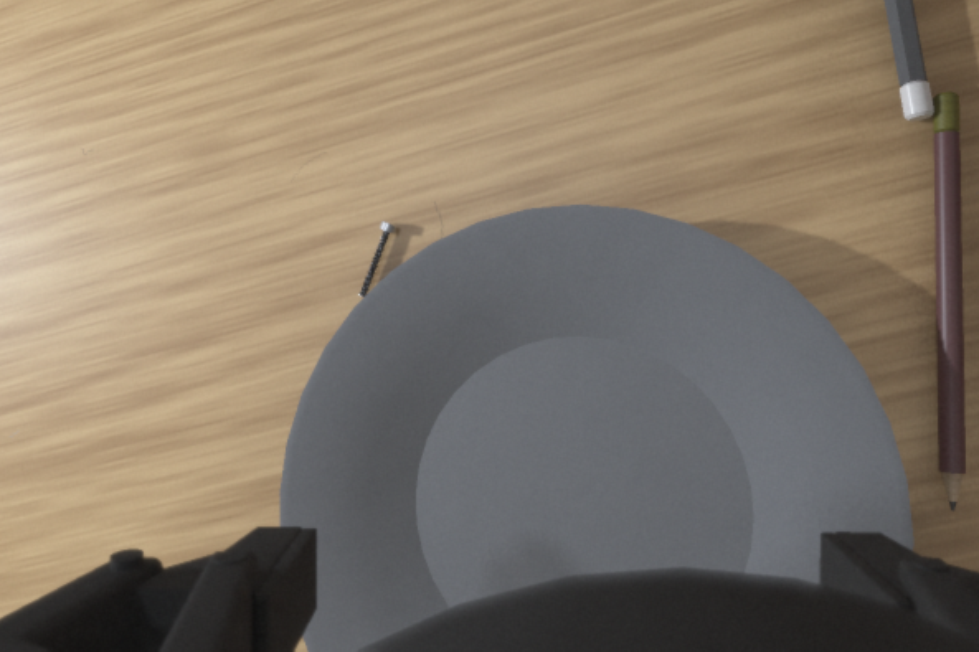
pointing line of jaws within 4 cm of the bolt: no
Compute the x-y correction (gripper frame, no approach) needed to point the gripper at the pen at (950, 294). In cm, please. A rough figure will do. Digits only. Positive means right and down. +12, -4
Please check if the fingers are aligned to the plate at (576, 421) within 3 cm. yes
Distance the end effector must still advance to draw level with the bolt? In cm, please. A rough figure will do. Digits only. 14
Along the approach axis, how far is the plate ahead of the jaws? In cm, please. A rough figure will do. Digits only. 12
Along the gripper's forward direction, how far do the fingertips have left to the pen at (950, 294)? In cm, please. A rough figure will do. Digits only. 10
